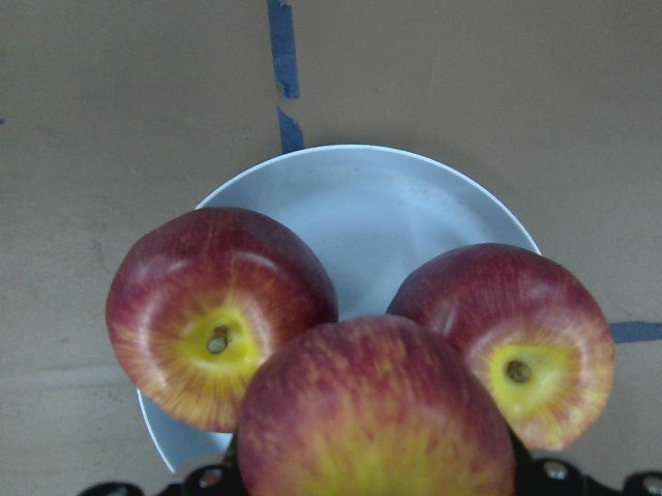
(1) Forward gap along the gripper's pointing direction between gripper tips and the plate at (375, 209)? Spell it out.
Solution: six centimetres
(2) Looking at the image, how far left or right of the fingertips is the apple at (221, 284)? Spell it out.
Solution: left five centimetres
(3) How much should the hand move in the plane normal to the approach direction to point right at the plate? Spell it out.
Solution: right one centimetre, then up seven centimetres
(4) what is distance of the apple at (221, 284) to the camera
Spell it out.
Solution: fifteen centimetres
